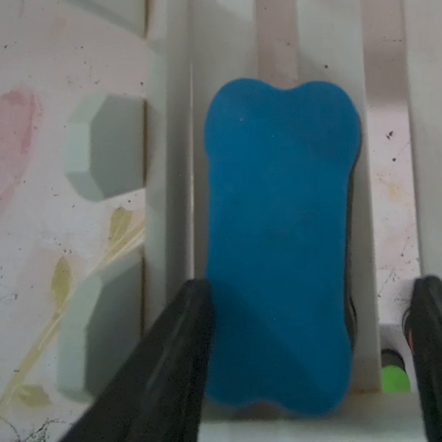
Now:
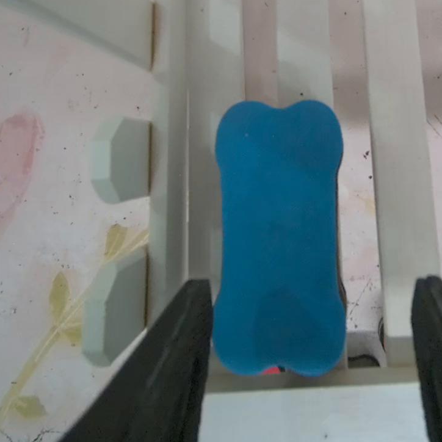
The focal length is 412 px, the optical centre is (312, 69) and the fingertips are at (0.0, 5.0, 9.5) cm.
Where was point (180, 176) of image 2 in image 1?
[182, 164]
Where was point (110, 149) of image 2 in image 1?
[89, 134]
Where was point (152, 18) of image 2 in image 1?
out of view
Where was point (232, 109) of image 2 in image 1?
[225, 89]
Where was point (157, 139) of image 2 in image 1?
[153, 120]
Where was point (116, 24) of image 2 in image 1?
out of view
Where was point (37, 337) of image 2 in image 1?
[40, 325]
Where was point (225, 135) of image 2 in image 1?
[215, 121]
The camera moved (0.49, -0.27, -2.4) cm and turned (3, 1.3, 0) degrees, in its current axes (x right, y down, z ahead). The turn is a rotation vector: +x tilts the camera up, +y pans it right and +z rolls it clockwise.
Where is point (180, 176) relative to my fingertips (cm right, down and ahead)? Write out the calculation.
Match in image 1: (182, 164)
Lens distortion: small, but non-square pixels can throw off triangulation
Depth ≈ 13.0 cm
Right of the camera ≈ -4.2 cm
Down from the camera ≈ 3.2 cm
Offset = (right, down, depth) - fingertips = (-4.2, 3.2, 13.0) - (0.0, 5.0, 9.5) = (-4.2, -1.8, 3.5) cm
Between the fingers? no
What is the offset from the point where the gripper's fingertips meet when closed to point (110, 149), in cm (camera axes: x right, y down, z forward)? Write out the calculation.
Match in image 1: (89, 134)
Lens distortion: small
Without the rotation = (89, 134) rotated by (-3, -1.3, 0) degrees = (74, 157)
Parallax in x = 74 - 110 = -36 px
Pixels from centre = 74 - 312 = -238 px
Depth = (focal length × move right - pixels from centre × move ahead) / parallax = (412 × 0.49 - (-238) × (-2.4)) / (-36) = (201.88 - 571.2) / (-36) = -369.32 / (-36) = 10.3 cm
Right of the camera = (x - centre x) × depth / focal length = (110 - 312) × 10.3 / 412 = -5.1 cm
Down from the camera = (y - centre y) × depth / focal length = (149 - 69) × 10.3 / 412 = 2.0 cm
Offset = (right, down, depth) - fingertips = (-5.1, 2.0, 10.3) - (0.0, 5.0, 9.5) = (-5.1, -3.0, 0.8) cm
Between the fingers? no
